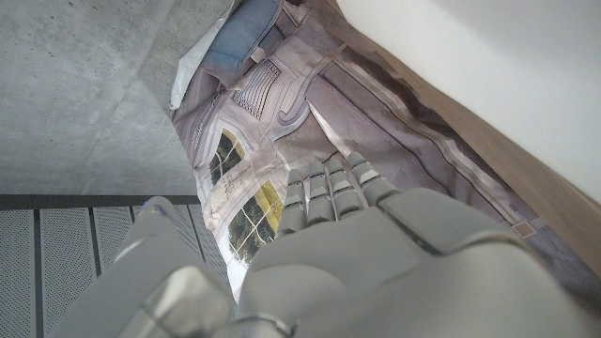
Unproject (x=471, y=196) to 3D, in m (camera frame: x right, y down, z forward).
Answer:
(0.383, 0.046, 0.458)

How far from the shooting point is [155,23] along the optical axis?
0.846m

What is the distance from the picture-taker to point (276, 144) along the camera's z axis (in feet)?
2.324

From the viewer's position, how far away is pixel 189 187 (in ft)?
5.889

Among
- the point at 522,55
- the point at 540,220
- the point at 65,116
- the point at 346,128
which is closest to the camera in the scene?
the point at 522,55

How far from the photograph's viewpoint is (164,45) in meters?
0.917

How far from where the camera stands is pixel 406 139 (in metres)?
0.518

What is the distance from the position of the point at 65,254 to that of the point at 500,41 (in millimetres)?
1861

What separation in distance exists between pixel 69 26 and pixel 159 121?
1.614ft

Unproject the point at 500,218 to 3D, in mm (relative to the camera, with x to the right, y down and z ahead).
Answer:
(417, 83, 427)

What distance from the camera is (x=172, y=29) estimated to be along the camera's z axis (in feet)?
2.888

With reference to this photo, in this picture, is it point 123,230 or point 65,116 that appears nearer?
point 65,116

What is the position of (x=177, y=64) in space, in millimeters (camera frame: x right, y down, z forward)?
(-564, -478, 998)

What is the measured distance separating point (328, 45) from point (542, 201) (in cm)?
57.3

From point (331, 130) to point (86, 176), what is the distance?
1541 millimetres

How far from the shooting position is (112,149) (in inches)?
47.91

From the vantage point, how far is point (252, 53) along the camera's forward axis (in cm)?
88.8

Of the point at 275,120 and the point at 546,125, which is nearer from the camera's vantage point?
the point at 546,125

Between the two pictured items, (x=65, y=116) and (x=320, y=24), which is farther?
(x=65, y=116)

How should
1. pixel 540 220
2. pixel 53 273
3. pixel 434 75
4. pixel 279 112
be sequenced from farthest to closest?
pixel 53 273 → pixel 279 112 → pixel 540 220 → pixel 434 75

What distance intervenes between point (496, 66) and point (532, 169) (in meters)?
0.187

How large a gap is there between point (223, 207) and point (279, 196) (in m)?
0.235

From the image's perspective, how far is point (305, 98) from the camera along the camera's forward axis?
2.120ft
